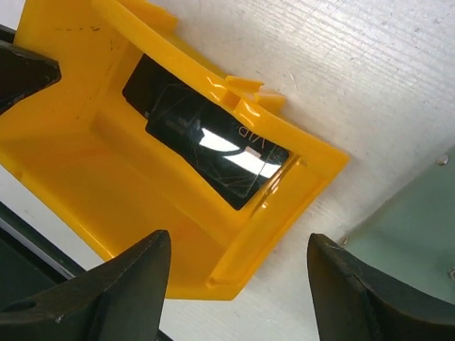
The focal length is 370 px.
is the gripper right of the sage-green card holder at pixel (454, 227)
Nope
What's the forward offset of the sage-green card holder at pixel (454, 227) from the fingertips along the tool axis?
~3.2 centimetres
